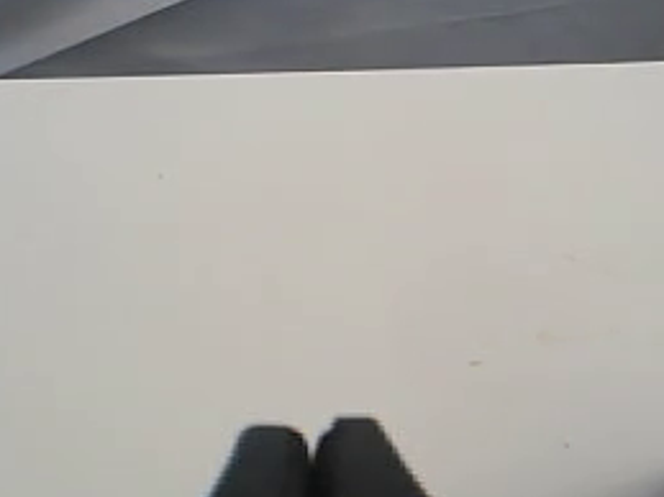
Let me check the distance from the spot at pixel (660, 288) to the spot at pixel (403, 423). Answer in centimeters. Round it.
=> ~14 cm
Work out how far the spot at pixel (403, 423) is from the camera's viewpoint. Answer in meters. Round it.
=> ~0.44 m
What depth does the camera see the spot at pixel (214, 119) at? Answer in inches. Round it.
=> ~26 in
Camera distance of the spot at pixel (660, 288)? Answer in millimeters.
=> ~508 mm
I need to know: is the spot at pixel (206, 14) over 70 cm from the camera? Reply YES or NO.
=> YES
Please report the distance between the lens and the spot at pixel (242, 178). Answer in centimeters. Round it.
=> ~59 cm
